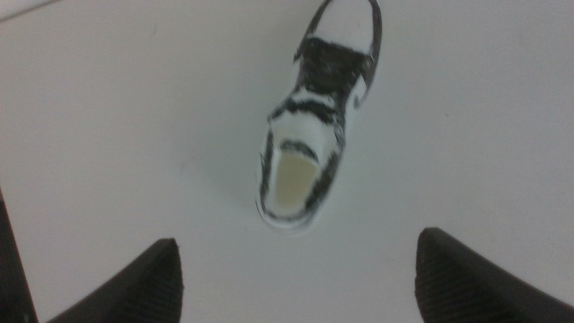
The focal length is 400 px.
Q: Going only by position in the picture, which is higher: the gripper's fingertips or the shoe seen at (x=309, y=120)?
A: the shoe seen at (x=309, y=120)
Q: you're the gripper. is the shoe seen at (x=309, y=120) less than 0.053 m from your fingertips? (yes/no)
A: no
